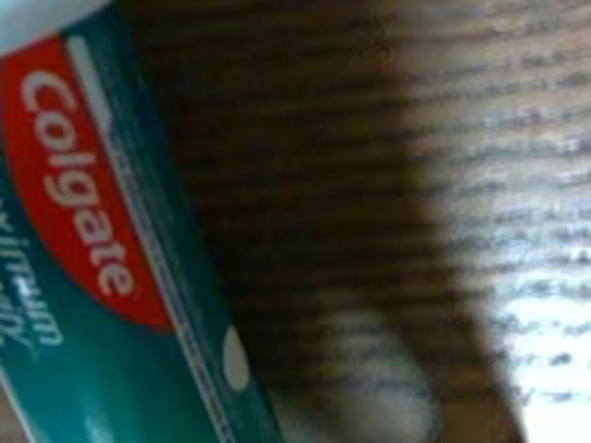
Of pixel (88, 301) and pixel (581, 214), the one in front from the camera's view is pixel (88, 301).
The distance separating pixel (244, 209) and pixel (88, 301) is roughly 2.6 centimetres.
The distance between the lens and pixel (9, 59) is 5.7 centimetres.
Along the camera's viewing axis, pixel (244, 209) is 8.7 centimetres out.
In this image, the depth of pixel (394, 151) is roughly 8.7 centimetres.
